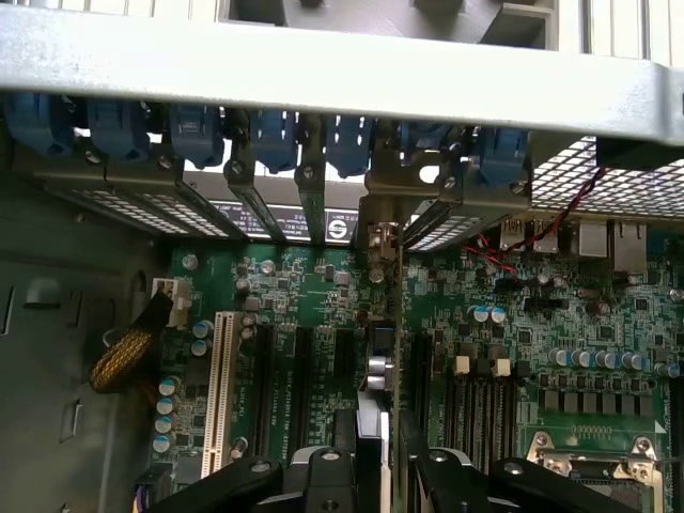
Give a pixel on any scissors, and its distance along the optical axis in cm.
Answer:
no scissors in view
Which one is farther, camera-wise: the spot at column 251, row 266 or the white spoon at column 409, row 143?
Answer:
white spoon not visible
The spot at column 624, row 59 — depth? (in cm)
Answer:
about 8.3 centimeters
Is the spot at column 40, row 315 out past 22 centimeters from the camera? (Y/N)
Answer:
N
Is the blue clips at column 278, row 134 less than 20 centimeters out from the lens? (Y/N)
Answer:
Y
